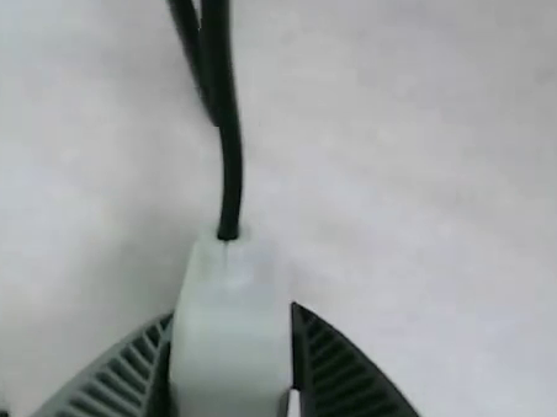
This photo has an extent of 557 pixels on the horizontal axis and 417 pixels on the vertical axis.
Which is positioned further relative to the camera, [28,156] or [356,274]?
[356,274]

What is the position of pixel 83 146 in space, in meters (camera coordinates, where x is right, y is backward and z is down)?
(-0.037, -0.104, -0.012)

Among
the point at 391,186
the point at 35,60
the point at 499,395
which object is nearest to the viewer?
the point at 35,60

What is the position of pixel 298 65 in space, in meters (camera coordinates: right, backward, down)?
(0.004, -0.105, -0.026)

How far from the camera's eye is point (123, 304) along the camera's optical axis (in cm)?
12.3

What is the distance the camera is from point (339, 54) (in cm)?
10.5

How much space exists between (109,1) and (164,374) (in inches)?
2.65

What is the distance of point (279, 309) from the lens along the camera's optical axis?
10.7 centimetres

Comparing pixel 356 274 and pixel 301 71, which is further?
pixel 356 274

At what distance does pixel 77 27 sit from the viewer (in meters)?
0.094

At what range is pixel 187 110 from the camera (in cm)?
10.4

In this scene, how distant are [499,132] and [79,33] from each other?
8.5 cm

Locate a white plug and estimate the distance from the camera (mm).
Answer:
(228, 374), 100 mm

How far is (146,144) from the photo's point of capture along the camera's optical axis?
106 millimetres

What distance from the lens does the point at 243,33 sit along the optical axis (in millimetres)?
100

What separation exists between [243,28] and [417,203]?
0.054 metres

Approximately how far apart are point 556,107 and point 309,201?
0.177 feet

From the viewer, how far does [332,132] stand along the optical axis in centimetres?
11.2
